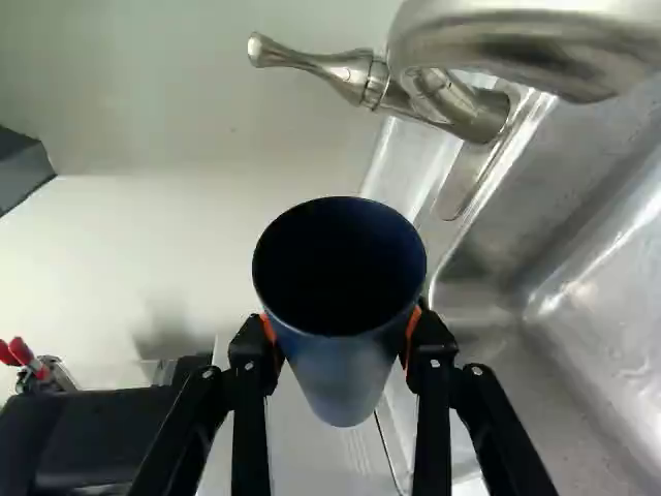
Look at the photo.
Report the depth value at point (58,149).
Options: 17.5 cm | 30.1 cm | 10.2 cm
30.1 cm
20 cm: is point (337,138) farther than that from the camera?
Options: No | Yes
Yes
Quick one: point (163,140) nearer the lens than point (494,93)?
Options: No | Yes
No
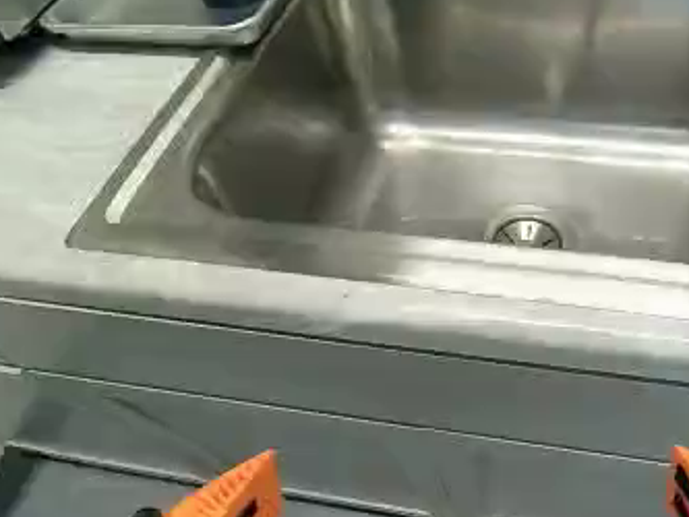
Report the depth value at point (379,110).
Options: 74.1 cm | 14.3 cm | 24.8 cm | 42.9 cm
74.1 cm
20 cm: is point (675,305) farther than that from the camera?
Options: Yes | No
Yes
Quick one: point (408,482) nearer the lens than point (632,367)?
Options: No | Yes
No
